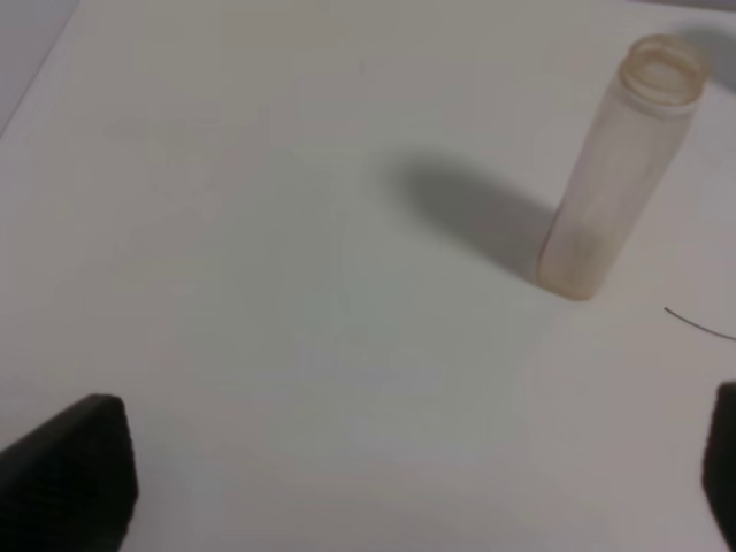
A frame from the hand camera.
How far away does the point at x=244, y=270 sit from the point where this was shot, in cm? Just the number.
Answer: 42.7
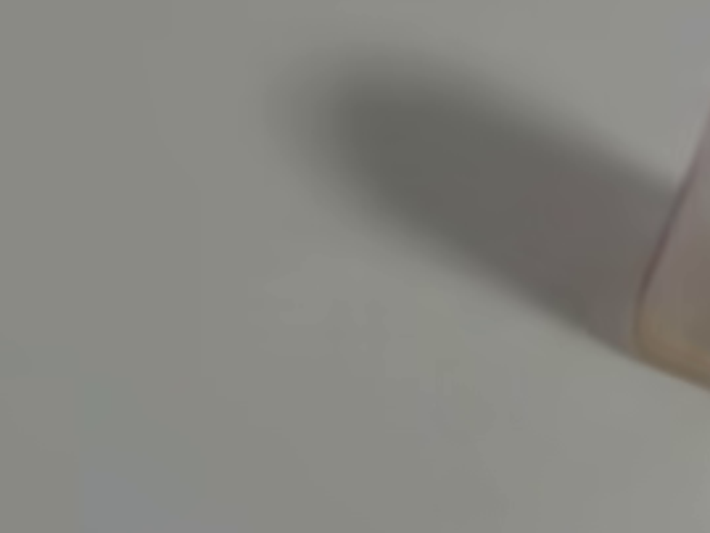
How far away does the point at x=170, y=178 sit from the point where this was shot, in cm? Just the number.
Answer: 45.1
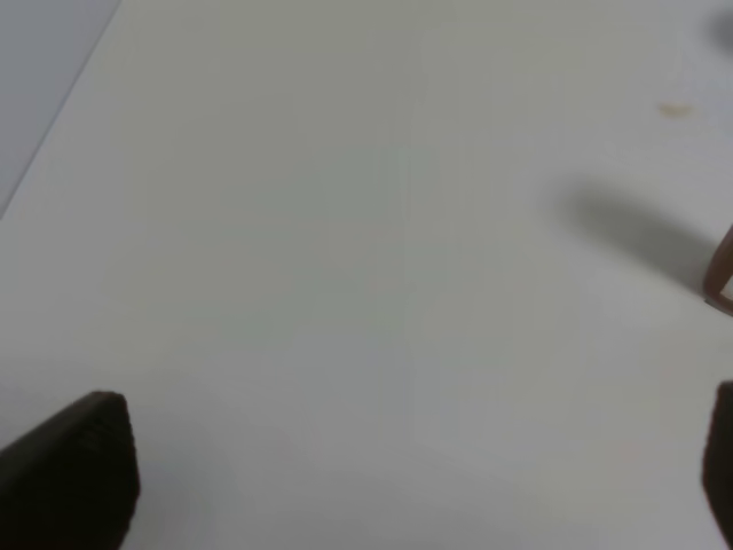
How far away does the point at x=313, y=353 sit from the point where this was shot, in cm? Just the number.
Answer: 37.6
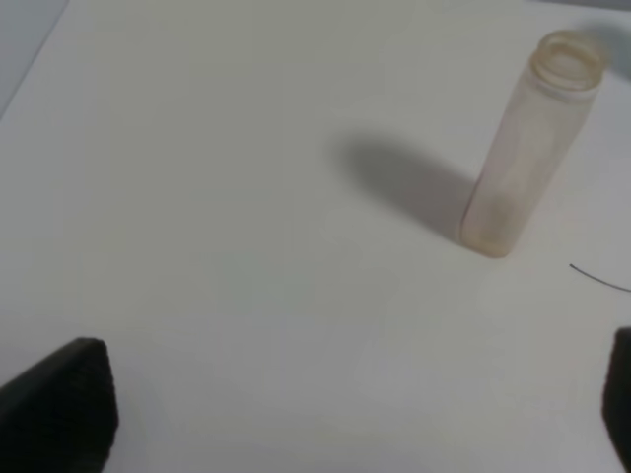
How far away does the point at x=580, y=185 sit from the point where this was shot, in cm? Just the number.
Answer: 45.5
